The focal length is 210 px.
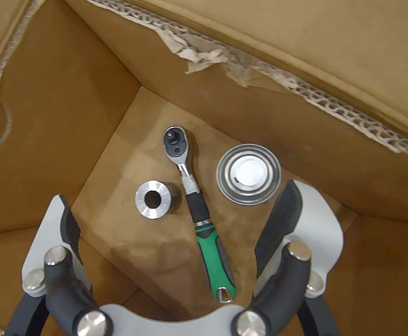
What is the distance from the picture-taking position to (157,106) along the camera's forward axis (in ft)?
0.863

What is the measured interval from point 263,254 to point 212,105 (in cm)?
12.5

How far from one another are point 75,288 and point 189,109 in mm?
205

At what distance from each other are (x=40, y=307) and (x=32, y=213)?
21.2 centimetres

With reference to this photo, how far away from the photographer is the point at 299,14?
0.077 meters

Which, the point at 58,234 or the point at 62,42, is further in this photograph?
the point at 62,42

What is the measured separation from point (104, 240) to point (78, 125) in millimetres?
148

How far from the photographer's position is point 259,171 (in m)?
0.146

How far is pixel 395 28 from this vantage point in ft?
0.225

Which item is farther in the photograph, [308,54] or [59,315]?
[308,54]

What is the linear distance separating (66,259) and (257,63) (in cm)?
11.1

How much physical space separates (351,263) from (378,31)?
0.609ft

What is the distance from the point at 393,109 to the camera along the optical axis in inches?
3.08

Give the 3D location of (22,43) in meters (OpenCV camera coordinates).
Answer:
(-0.125, -0.086, 0.131)

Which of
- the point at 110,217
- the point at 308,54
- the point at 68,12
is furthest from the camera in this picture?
the point at 110,217

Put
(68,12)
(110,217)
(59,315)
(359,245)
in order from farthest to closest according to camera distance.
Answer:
(110,217) → (359,245) → (68,12) → (59,315)

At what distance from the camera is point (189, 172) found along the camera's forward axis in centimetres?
23.5

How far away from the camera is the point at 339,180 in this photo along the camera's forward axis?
166 mm

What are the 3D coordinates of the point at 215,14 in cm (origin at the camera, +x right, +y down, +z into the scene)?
(0.5, -6.2, 8.7)

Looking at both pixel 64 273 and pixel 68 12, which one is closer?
pixel 64 273

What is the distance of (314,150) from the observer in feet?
0.468

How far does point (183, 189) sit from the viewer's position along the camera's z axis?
0.251 meters

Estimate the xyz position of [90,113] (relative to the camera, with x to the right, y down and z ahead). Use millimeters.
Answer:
(-121, -56, 218)
